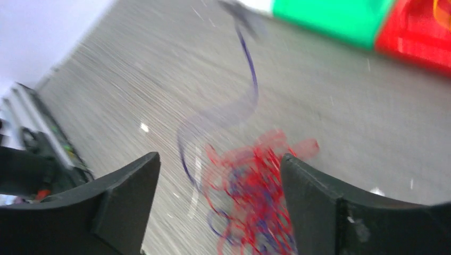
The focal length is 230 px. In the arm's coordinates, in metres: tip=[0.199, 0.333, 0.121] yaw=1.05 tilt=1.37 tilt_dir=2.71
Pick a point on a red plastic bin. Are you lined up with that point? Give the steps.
Red plastic bin: pixel (414, 38)
Going straight down, the gripper lands at: (257, 190)
Error right in the picture ~ 0.153 m
Error up in the picture ~ 0.101 m
Picture right, in the arm's axes = (cos(yaw), sin(yaw)) = (cos(1.05), sin(1.05)) = (0.498, 0.867)
Picture up, in the arm's axes = (-sin(yaw), cos(yaw)) = (-0.867, 0.498)
Move = error right * picture right + error up * picture up = 0.153 * (0.498, 0.867) + 0.101 * (-0.867, 0.498) = (-0.011, 0.183) m
New position = tip + move = (0.199, 0.333) + (-0.011, 0.183) = (0.188, 0.516) m
Distance to move = sqrt((-0.011)**2 + 0.183**2) = 0.183 m
Lined up (within 0.02 m)? 0.183 >= 0.02, so no
